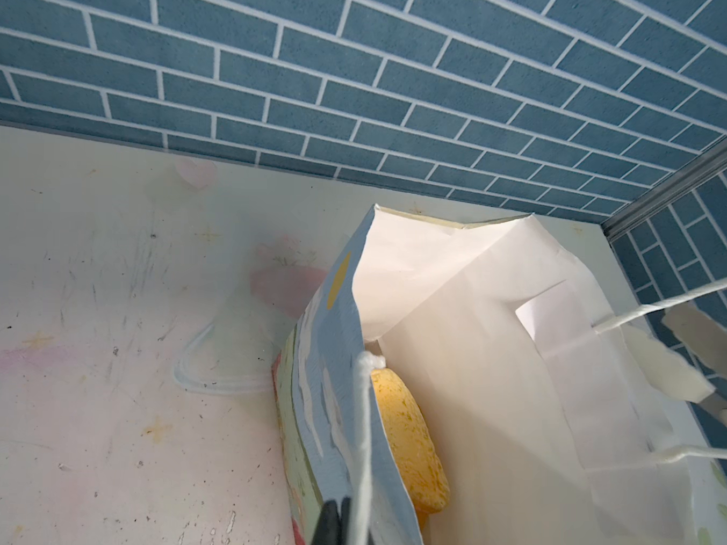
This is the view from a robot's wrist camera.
Prompt: The point at <133, 423> — depth (cm)? Format: JSON
Response: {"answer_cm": 31.7}

Prompt: please estimate depth for the point at <164, 97>
Measure in cm. Format: JSON
Response: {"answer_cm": 43.4}

Prompt: distance camera the point at <314, 184>
Measure in cm. Format: JSON
Response: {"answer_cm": 55.2}

Prompt: Camera distance of the point at <170, 261> (cm)? Format: JSON
Response: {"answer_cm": 40.7}

Prompt: closer one? the point at <280, 534> / the point at <50, 140>
Format: JSON
Response: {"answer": "point at <280, 534>"}

Prompt: How far away from the viewer does the point at <269, 386> sit (cm)? Format: JSON
Response: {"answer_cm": 38.1}

